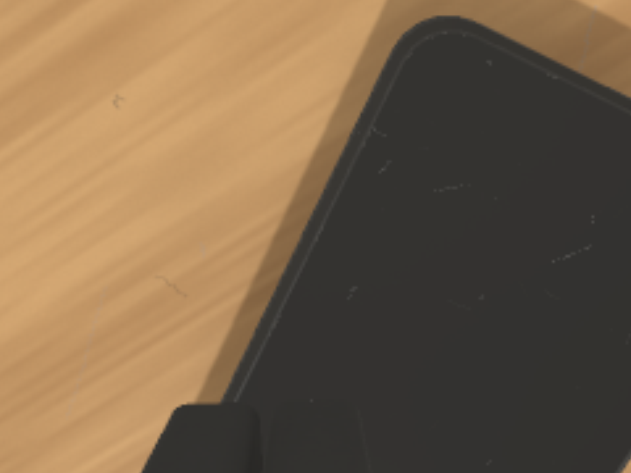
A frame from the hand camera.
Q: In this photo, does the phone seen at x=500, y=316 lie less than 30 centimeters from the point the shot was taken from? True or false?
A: True.
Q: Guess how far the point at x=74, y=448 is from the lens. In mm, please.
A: I'd say 179 millimeters.
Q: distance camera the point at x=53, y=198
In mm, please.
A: 163 millimeters.
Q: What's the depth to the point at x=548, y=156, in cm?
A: Its depth is about 14.9 centimeters.
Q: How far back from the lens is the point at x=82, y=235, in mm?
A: That's 165 millimeters.
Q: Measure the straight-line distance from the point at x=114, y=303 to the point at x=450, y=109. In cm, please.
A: About 6.9 centimeters apart.
